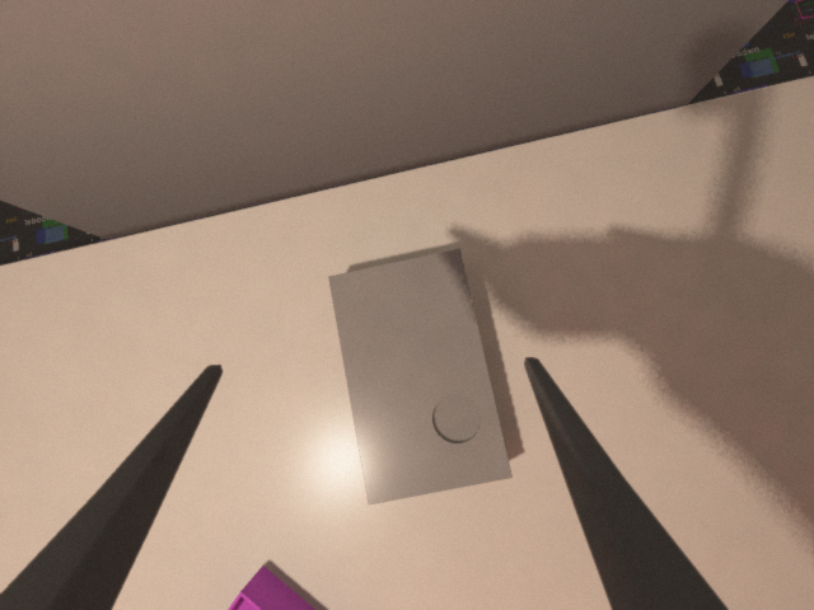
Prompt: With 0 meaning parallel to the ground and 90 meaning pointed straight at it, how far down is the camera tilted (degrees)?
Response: 81°

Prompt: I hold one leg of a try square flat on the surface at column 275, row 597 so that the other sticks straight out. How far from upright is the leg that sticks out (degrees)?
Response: 90°

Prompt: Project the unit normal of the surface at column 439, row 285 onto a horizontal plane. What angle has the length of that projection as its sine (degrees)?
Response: 0°

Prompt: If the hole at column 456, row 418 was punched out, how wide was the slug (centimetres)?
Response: 4.0 cm

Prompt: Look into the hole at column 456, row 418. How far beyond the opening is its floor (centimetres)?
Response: 0.5 cm

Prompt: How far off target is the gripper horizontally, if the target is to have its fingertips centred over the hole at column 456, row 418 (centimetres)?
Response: 6.0 cm

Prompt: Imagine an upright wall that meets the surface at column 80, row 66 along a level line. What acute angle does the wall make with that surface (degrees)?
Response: 0°

